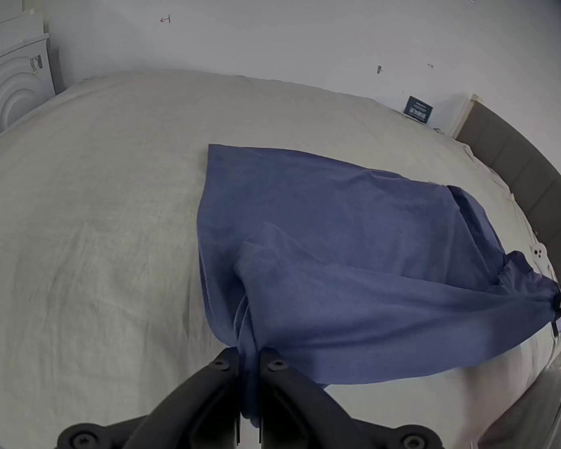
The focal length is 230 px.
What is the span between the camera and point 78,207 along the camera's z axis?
0.694 ft

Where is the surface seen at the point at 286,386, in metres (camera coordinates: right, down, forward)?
(0.004, 0.057, 0.067)

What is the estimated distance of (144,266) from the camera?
7.42 inches

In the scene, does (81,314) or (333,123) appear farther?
(333,123)

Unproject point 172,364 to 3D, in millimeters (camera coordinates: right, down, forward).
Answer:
(-82, 108, 140)

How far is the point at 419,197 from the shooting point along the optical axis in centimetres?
31.0

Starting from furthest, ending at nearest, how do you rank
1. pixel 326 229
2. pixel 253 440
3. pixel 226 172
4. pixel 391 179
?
pixel 391 179
pixel 226 172
pixel 326 229
pixel 253 440

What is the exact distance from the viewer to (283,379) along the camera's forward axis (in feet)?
0.234

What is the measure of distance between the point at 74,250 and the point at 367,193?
364mm

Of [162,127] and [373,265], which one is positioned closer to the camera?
[373,265]

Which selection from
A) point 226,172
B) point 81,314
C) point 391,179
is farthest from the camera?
point 391,179

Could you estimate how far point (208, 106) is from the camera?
1.546 ft

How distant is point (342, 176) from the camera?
0.315 m

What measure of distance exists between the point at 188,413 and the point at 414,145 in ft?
2.635

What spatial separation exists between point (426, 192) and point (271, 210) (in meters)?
0.258

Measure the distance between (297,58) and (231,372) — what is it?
113.2 centimetres

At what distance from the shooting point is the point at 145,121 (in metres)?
0.381

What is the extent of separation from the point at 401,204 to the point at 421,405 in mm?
250

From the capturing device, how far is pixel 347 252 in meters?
0.226

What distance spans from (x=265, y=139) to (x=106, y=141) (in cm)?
29.2

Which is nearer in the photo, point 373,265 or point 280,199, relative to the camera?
point 373,265

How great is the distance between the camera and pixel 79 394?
0.094m

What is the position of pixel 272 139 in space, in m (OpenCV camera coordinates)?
(-0.012, -0.154, 0.399)
